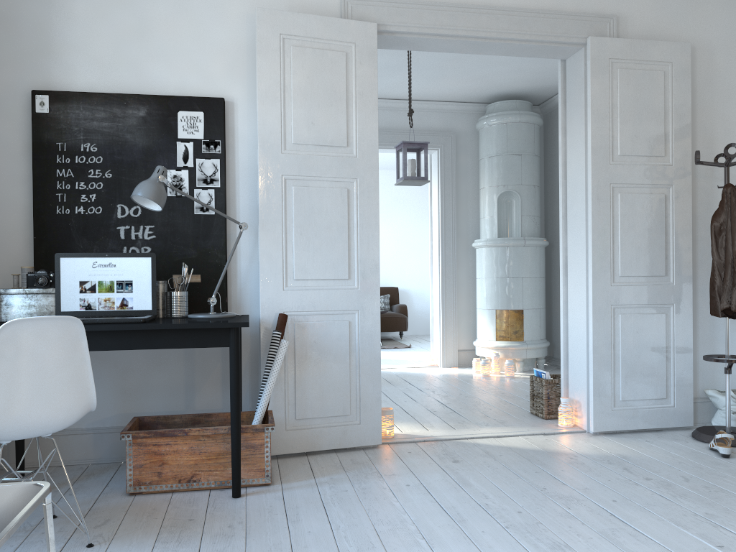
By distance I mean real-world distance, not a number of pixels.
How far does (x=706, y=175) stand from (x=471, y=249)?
10.1ft

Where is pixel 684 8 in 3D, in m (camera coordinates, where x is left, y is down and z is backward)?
(-1.96, -1.72, -3.94)

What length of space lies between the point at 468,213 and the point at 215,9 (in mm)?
3999

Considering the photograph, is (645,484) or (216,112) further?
(216,112)

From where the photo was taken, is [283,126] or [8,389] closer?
[8,389]

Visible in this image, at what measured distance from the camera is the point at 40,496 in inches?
56.0

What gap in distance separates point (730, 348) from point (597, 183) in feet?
4.58

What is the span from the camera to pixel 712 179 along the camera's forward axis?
3.99 metres

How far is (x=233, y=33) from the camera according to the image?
11.3 ft

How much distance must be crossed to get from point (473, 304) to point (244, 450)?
439cm

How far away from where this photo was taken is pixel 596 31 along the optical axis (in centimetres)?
379

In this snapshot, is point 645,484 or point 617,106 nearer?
point 645,484

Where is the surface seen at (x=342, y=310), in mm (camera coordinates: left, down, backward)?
(138, 125, -3454)

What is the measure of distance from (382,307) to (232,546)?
26.5 ft

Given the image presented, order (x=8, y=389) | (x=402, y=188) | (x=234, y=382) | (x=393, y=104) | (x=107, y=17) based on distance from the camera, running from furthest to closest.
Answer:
(x=402, y=188) → (x=393, y=104) → (x=107, y=17) → (x=234, y=382) → (x=8, y=389)

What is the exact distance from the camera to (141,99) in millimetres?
3303

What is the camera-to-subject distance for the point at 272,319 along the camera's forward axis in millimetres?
3321

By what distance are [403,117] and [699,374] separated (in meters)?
3.99

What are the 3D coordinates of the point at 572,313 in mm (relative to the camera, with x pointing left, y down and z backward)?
(-1283, 163, -3999)

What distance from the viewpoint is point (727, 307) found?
3.51 metres

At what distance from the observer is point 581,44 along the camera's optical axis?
150 inches

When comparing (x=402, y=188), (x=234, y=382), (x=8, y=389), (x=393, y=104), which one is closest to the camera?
(x=8, y=389)

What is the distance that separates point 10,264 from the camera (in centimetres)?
324
